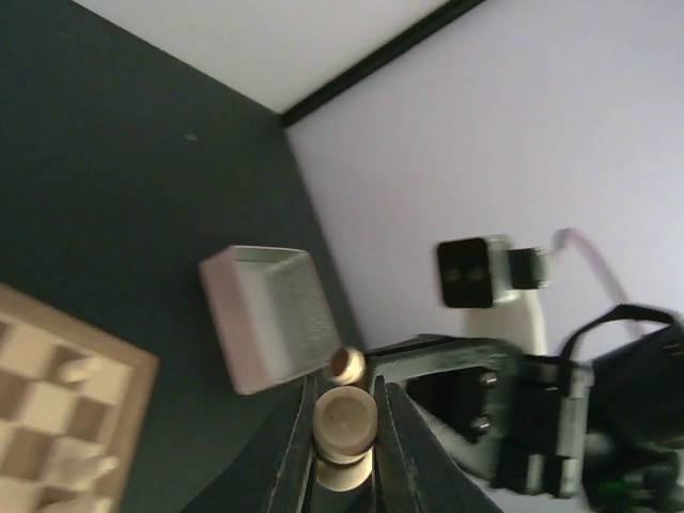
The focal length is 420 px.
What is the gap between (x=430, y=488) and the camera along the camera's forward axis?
2.04 inches

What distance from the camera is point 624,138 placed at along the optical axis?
0.679 m

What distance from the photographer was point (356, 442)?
0.079 m

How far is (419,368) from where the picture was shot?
188mm

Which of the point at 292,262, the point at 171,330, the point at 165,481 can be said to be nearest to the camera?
the point at 165,481

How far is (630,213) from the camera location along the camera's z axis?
0.674 metres

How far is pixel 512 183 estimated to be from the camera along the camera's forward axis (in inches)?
29.60

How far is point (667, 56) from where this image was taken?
2.155 ft

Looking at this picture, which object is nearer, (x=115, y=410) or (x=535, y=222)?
(x=115, y=410)

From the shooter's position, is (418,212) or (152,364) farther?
(418,212)

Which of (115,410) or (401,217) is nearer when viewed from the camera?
(115,410)

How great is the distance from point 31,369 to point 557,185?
2.483ft

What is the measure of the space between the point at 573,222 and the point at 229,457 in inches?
25.15

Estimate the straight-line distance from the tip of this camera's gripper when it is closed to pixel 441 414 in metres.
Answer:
0.138

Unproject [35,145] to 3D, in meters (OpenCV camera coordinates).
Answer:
(-0.289, -0.106, 0.390)

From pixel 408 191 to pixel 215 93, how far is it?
398mm

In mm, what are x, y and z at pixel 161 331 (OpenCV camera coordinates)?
(-186, 74, 427)

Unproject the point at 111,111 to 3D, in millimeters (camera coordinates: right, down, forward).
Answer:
(-273, -174, 489)

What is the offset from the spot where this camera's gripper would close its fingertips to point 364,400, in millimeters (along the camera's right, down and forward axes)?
(4, -5, -12)

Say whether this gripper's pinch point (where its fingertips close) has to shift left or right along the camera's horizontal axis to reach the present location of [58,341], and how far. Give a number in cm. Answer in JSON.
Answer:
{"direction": "left", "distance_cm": 21.6}

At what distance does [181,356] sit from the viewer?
0.436m

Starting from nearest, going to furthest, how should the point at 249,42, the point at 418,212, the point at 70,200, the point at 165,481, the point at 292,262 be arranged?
the point at 165,481, the point at 70,200, the point at 292,262, the point at 249,42, the point at 418,212

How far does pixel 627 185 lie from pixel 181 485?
29.66 inches

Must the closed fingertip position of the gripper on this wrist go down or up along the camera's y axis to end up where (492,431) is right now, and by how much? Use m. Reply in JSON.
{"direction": "down", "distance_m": 0.048}

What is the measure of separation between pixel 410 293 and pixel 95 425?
0.607 meters

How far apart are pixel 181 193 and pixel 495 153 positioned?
0.549 meters

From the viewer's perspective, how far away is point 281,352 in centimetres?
58.8
